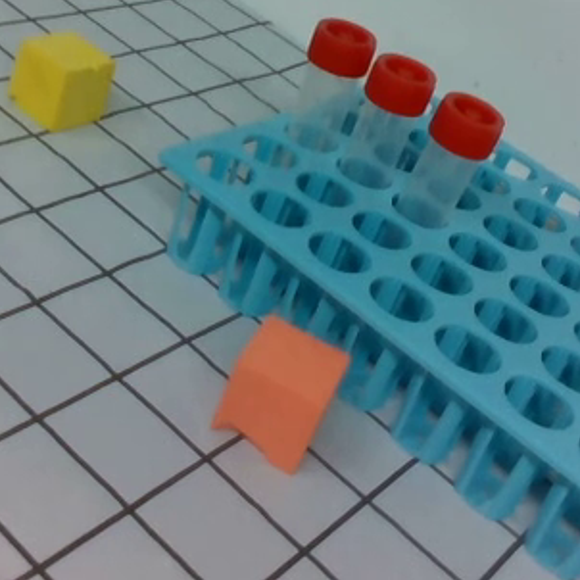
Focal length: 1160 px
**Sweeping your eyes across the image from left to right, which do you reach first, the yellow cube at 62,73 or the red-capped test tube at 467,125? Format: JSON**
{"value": "the yellow cube"}

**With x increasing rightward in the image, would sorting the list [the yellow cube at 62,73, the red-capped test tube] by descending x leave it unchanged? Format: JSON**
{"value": "no"}

